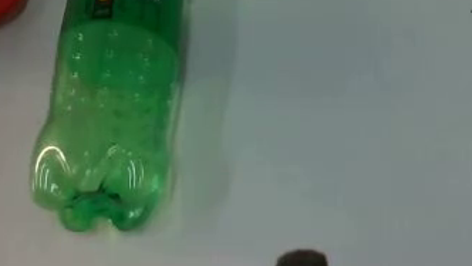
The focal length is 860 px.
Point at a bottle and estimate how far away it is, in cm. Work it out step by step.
Pixel: (101, 152)
Opposite edges: (59, 47), (179, 61)
Size in pixels = sqrt((179 - 59)^2 + (61 - 47)^2) = 121 px
Physical size ≈ 6.2 cm
Distance from the camera = focal length * physical size / size in pixels = 860 * 6.2 / 121 = 44.1 cm
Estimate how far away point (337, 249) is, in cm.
43.3
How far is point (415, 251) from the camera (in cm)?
43.0
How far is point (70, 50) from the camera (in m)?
0.450
